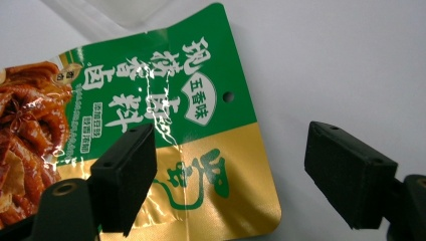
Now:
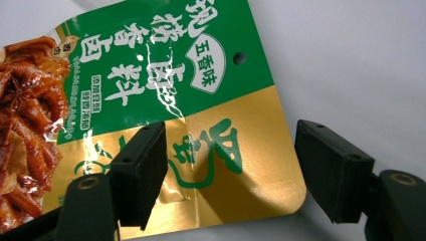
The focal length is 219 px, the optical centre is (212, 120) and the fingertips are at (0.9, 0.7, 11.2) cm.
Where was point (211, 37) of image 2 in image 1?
[204, 76]
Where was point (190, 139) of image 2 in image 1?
[183, 165]
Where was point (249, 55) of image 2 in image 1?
[236, 95]
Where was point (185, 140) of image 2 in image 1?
[178, 166]
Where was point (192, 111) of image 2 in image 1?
[185, 140]
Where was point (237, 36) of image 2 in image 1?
[227, 77]
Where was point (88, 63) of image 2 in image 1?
[91, 91]
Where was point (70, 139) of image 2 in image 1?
[70, 161]
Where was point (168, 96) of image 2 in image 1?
[164, 126]
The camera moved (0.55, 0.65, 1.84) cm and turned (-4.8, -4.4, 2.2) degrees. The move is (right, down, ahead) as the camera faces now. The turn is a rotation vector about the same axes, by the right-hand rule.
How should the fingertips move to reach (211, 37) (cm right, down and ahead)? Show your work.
Same point in image 1: (204, 76)
Lens distortion: small
Without the rotation = (204, 76) rotated by (4.8, 4.4, -2.2) degrees = (219, 57)
Shift in y = 57 - 37 = 20 px
Pixels from centre = 57 - 120 = -63 px
Depth = (focal length · move down - pixels from centre · move ahead) / shift = (219 · 0.65 - (-63) · 1.84) / 20 = (142.35 - (-115.92)) / 20 = 258.27 / 20 = 12.9 cm
Right of the camera = (x - centre x) · depth / focal length = (211 - 212) · 12.9 / 219 = -0.1 cm
Down from the camera = (y - centre y) · depth / focal length = (37 - 120) · 12.9 / 219 = -4.9 cm
Offset = (right, down, depth) - fingertips = (-0.1, -4.9, 12.9) - (0.9, 0.7, 11.2) = (-1.0, -5.6, 1.7) cm
Between the fingers? no
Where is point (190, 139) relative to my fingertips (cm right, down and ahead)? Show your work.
Same point in image 1: (183, 165)
Lens distortion: small
Without the rotation = (183, 165) rotated by (4.8, 4.4, -2.2) degrees = (202, 147)
Shift in x = 202 - 190 = 12 px
Pixels from centre = 202 - 212 = -10 px
Depth = (focal length · move right - pixels from centre · move ahead) / shift = (219 · 0.55 - (-10) · 1.84) / 12 = (120.45 - (-18.4)) / 12 = 138.85 / 12 = 11.6 cm
Right of the camera = (x - centre x) · depth / focal length = (190 - 212) · 11.6 / 219 = -1.2 cm
Down from the camera = (y - centre y) · depth / focal length = (139 - 120) · 11.6 / 219 = 1.0 cm
Offset = (right, down, depth) - fingertips = (-1.2, 1.0, 11.6) - (0.9, 0.7, 11.2) = (-2.1, 0.3, 0.4) cm
Between the fingers? maybe
